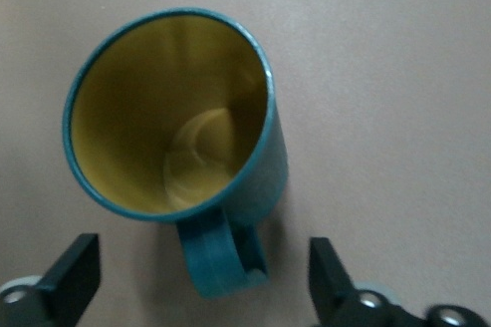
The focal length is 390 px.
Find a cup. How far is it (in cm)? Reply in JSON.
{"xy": [173, 140], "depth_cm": 23.1}
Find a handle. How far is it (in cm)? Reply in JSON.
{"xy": [224, 254], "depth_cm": 12.1}
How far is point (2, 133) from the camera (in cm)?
26.7
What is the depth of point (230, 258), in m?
0.12
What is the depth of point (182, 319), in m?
0.20
